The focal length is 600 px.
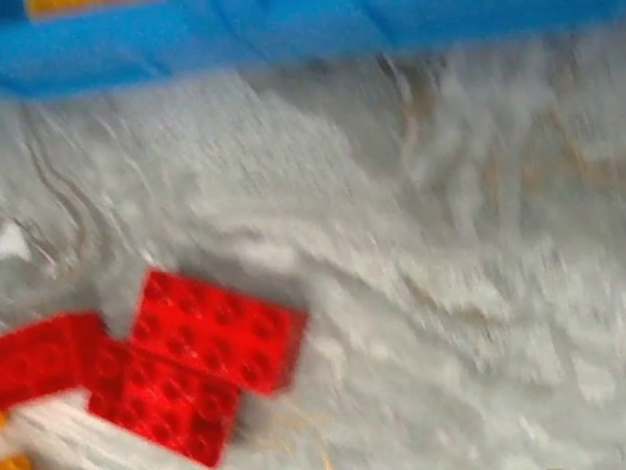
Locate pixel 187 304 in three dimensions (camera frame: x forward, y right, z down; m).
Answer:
(0.222, -0.047, 0.026)

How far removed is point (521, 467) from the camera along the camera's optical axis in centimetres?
19.3

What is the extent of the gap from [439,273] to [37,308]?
0.184m

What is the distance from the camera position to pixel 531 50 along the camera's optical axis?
0.676ft

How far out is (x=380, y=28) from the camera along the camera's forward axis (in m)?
0.180

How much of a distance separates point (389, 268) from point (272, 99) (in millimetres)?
82

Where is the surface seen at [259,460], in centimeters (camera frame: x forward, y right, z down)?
(22.7, -2.1, 8.8)

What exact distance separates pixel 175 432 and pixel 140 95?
14.3 centimetres

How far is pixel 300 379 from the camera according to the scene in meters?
0.224

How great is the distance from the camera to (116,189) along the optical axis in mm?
263

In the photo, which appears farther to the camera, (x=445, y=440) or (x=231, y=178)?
(x=231, y=178)

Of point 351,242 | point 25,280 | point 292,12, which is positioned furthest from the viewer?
point 25,280

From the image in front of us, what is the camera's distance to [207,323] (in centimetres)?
22.0

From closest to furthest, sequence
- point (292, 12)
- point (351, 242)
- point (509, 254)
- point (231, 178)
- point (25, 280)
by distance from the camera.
point (292, 12)
point (509, 254)
point (351, 242)
point (231, 178)
point (25, 280)

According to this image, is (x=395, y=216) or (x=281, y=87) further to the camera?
(x=281, y=87)

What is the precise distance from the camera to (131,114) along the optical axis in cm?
26.4

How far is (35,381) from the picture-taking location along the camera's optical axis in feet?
0.803

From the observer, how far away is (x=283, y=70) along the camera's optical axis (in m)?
0.239

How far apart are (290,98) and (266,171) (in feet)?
0.098

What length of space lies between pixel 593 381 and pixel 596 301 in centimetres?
2.6

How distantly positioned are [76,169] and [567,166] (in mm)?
206

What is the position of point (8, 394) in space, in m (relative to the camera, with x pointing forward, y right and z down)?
(0.249, -0.129, 0.068)
